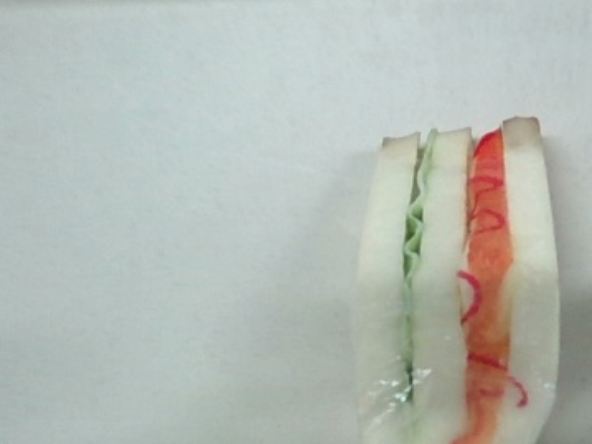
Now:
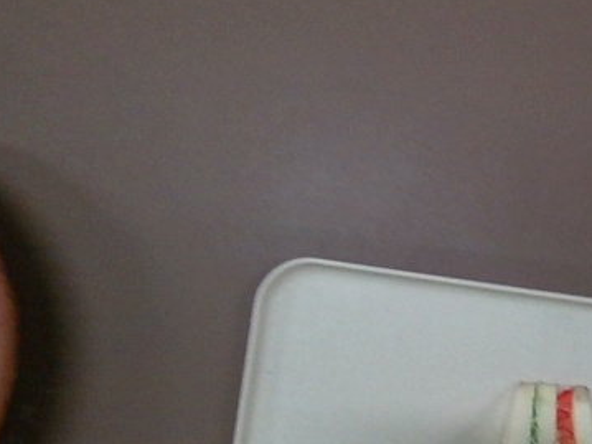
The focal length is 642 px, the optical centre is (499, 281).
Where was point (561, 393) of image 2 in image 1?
[479, 143]
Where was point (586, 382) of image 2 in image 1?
[531, 125]
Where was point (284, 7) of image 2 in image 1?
out of view
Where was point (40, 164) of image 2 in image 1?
out of view
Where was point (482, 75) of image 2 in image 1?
out of view
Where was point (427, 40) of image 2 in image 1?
out of view
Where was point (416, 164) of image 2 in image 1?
out of view
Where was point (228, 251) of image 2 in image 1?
out of view
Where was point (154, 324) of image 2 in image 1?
out of view
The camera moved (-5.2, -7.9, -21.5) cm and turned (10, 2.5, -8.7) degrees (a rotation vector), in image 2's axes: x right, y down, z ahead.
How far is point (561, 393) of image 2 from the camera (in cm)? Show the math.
In image 1: (479, 143)
Lens distortion: small
Corrected for the turn = (479, 143) rotated by (-10, -2.5, 8.7) degrees = (464, 253)
Disparity in y = 253 - 393 = -140 px
Pixels from centre = 253 - 281 = -28 px
Depth = (focal length · move down - pixels from centre · move ahead) / disparity = (642 · (-7.9) - (-28) · (-21.5)) / (-140) = (-5071.8 - 602) / (-140) = -5673.8 / (-140) = 40.5 cm
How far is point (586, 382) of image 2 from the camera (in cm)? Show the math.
In image 1: (531, 125)
Lens distortion: small
Corrected for the turn = (531, 125) rotated by (-10, -2.5, 8.7) degrees = (517, 244)
Disparity in y = 244 - 382 = -138 px
Pixels from centre = 244 - 281 = -37 px
Depth = (focal length · move down - pixels from centre · move ahead) / disparity = (642 · (-7.9) - (-37) · (-21.5)) / (-138) = (-5071.8 - 795.5) / (-138) = -5867.3 / (-138) = 42.5 cm
